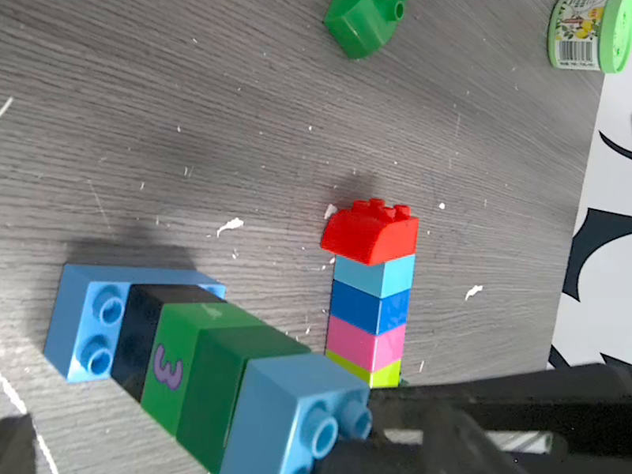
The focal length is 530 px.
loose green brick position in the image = x=366, y=0
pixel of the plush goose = not in the image
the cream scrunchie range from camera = no cream scrunchie in this image
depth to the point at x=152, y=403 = 16.9 cm
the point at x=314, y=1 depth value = 24.9 cm
